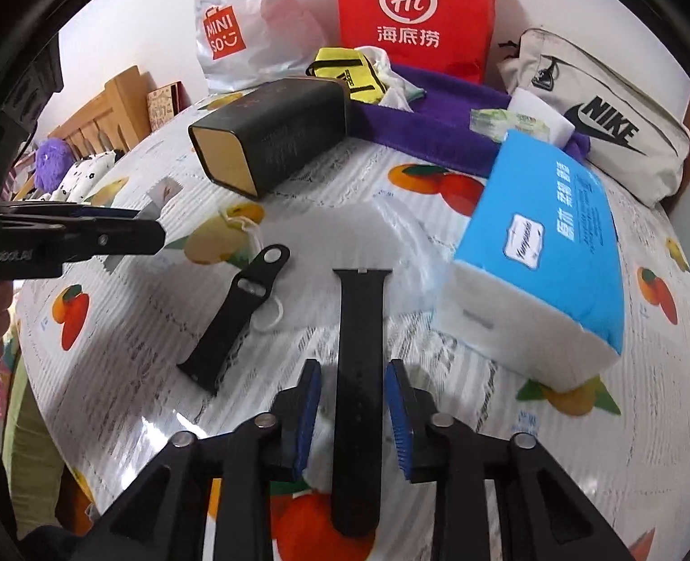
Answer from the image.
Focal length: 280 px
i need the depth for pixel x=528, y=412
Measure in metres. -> around 0.10 m
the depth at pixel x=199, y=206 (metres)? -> around 0.20 m
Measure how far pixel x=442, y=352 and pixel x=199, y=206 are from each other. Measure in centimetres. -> around 21 cm
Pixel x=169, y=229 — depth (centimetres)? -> around 19 cm
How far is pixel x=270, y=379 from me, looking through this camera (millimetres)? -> around 123 mm
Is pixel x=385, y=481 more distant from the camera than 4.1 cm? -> yes
